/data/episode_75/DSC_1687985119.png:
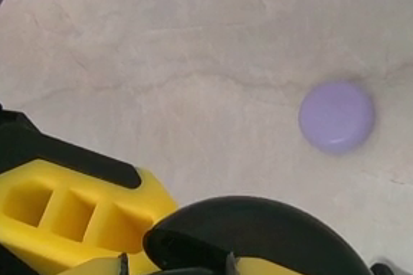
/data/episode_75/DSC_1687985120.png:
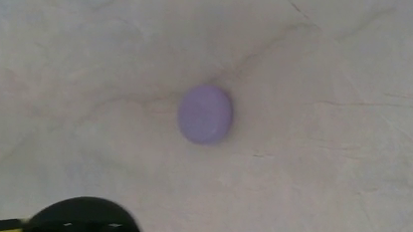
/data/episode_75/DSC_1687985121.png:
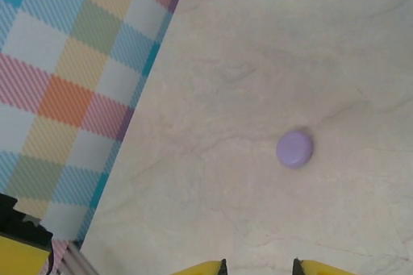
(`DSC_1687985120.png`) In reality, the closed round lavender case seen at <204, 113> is 4.8 cm wide.
